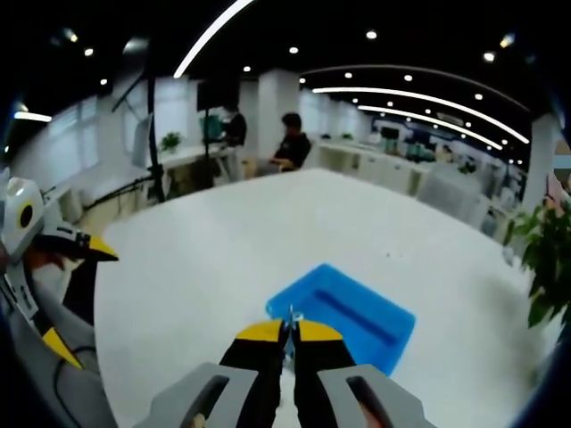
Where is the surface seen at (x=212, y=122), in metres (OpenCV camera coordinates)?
(-0.709, -0.982, 1.487)

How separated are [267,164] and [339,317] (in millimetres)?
2018

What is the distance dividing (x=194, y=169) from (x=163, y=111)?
85.92 inches

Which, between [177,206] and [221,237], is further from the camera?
[177,206]

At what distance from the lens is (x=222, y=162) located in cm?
212.0

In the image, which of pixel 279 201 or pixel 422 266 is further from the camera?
pixel 279 201

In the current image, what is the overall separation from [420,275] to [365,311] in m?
0.200

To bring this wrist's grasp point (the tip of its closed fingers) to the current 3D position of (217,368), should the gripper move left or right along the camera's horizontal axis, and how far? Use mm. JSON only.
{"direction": "left", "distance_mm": 29}

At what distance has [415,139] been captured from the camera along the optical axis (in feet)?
11.778

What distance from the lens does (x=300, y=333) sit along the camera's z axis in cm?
8.4

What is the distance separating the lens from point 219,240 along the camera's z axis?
425mm

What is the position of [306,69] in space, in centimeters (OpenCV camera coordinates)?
(37.5, -323.6, 287.0)

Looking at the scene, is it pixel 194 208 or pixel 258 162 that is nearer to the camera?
pixel 194 208

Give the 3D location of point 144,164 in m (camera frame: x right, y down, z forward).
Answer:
(-0.607, -0.265, 0.603)

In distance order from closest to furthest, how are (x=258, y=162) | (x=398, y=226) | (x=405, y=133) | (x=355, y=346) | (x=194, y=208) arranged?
(x=355, y=346) → (x=398, y=226) → (x=194, y=208) → (x=258, y=162) → (x=405, y=133)

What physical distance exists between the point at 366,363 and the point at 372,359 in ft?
0.037

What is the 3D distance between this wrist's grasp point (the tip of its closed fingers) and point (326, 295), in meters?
0.180

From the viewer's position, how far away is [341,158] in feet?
11.087

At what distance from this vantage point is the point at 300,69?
2.883 metres

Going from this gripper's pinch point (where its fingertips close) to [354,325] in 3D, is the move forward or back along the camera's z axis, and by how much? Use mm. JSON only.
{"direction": "forward", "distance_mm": 117}

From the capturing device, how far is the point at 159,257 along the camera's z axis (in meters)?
0.352

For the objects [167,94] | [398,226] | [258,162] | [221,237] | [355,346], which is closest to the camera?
[355,346]

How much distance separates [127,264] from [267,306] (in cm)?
35.9

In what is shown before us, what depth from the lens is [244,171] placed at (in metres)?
2.242

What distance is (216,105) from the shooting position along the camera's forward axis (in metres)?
1.511

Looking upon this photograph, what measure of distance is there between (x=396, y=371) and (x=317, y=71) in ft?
14.127

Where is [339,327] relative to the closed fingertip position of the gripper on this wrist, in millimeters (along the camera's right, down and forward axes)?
(71, 85, 116)
